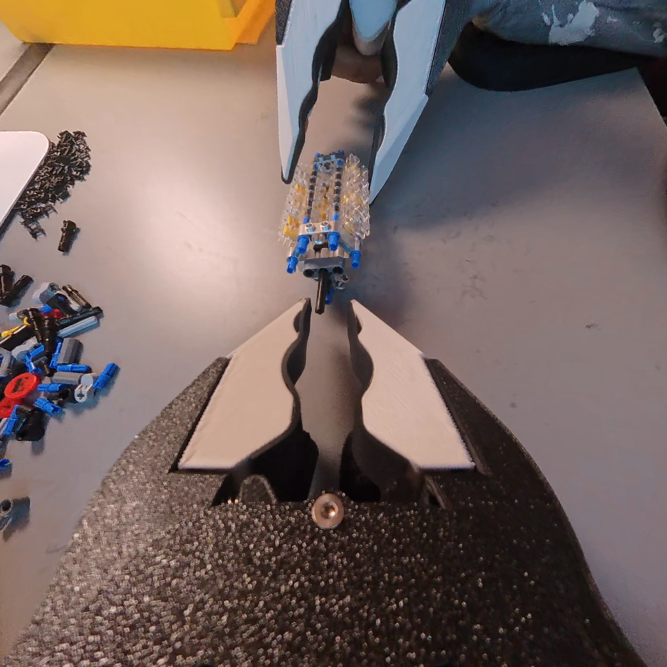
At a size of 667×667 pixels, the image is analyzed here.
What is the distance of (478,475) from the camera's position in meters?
0.06

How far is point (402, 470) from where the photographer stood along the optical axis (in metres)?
0.07

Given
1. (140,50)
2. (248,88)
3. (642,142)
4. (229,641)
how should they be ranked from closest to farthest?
1. (229,641)
2. (642,142)
3. (248,88)
4. (140,50)

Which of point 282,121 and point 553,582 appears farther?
point 282,121

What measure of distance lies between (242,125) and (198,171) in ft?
0.20

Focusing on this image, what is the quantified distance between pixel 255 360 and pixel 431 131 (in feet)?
0.79

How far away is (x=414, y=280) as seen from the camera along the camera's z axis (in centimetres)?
17.8

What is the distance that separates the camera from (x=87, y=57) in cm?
29.7

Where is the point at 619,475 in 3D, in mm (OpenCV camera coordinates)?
(135, 67, 132)

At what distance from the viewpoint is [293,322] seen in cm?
11.6

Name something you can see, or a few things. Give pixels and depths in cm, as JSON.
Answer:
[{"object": "black axle", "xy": [320, 293], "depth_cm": 14.9}]

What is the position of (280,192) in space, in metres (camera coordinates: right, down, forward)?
(-0.040, -0.107, 0.212)

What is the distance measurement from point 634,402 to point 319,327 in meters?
0.17

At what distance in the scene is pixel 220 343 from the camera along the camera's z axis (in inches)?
6.71

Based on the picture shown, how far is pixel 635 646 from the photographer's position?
11.0 centimetres

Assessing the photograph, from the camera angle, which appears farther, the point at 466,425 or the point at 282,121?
the point at 282,121

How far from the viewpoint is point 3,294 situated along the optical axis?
18.5cm

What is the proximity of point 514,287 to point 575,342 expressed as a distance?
4.4cm
